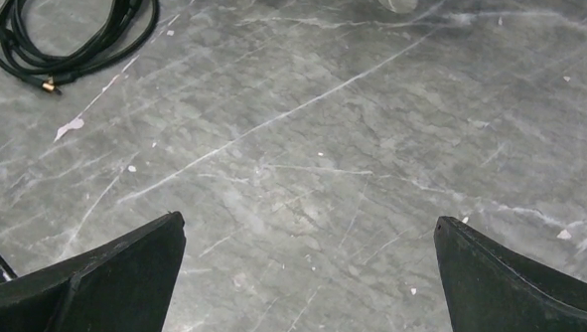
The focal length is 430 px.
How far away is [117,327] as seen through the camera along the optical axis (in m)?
0.106

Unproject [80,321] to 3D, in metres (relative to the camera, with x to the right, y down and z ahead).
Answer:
(-0.044, 0.032, 0.091)

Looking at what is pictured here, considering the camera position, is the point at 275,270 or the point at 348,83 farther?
the point at 348,83

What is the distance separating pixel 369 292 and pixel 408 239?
52 millimetres

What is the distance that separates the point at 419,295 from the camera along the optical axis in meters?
0.320

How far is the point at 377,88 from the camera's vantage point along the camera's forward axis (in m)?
0.379

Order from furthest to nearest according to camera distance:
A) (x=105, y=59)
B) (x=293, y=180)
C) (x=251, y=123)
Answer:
(x=105, y=59)
(x=251, y=123)
(x=293, y=180)

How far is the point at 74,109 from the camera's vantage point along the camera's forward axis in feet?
1.420

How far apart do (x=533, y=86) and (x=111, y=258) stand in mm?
361

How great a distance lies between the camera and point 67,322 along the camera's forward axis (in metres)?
0.087

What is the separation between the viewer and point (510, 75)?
0.359m

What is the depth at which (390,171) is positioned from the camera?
0.354 metres

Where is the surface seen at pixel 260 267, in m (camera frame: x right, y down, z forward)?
(-0.026, 0.082, 0.350)

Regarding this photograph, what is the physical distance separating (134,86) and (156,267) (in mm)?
336

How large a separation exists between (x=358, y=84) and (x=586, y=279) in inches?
9.35

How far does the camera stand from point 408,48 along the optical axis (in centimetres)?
38.5

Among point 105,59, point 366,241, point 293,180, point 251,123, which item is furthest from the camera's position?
point 105,59

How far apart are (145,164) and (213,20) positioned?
0.515 feet

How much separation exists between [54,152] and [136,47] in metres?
0.128

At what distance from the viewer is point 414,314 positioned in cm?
31.7

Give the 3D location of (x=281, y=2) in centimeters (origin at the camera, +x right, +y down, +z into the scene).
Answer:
(-1.1, -16.0, 42.6)

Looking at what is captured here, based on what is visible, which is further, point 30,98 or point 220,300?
point 30,98

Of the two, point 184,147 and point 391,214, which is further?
point 184,147
